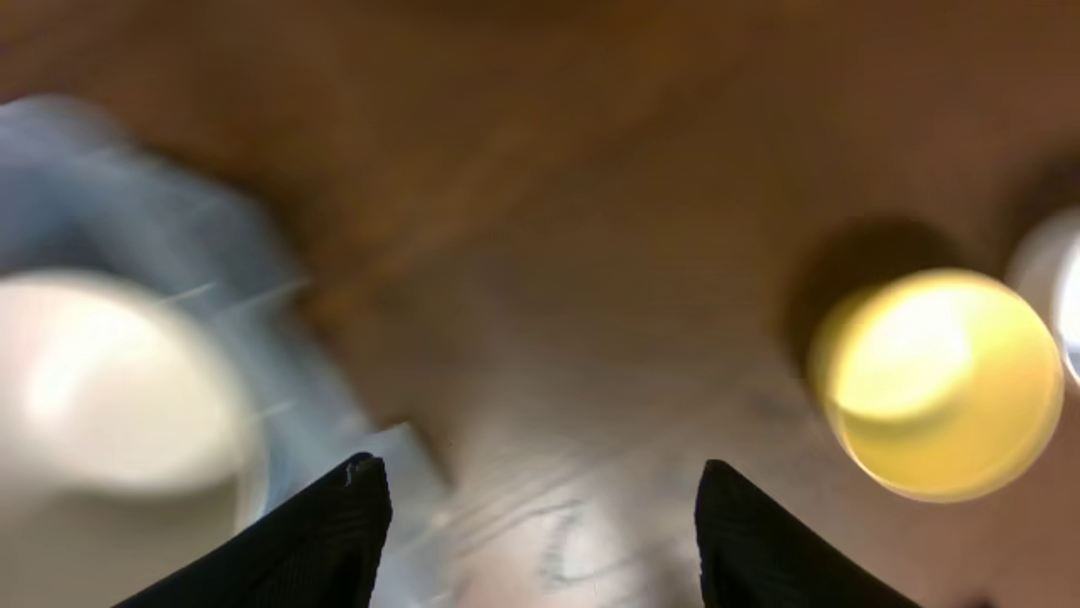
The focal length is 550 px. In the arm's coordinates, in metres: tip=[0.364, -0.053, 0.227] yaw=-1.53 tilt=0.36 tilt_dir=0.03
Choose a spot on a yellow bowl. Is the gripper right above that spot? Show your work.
Yellow bowl: pixel (935, 360)
Spot straight below the gripper: (535, 334)
Offset right in the picture ≈ 0.244 m
Offset up in the picture ≈ -0.015 m
Picture right, in the arm's axes = (cos(yaw), sin(yaw)) = (cos(-1.53), sin(-1.53)) = (0.041, -0.999)
Picture up, in the arm's axes = (-sin(yaw), cos(yaw)) = (0.999, 0.041)
Move = offset right × picture right + offset up × picture up = 0.244 × (0.041, -0.999) + (-0.015) × (0.999, 0.041) = (-0.005, -0.244) m
New position = tip + move = (0.364, -0.053) + (-0.005, -0.244) = (0.359, -0.297) m
Length of the move = √((-0.005)² + (-0.244)²) = 0.244 m
Lined up (within 0.02 m)? 0.244 ≥ 0.02, so no
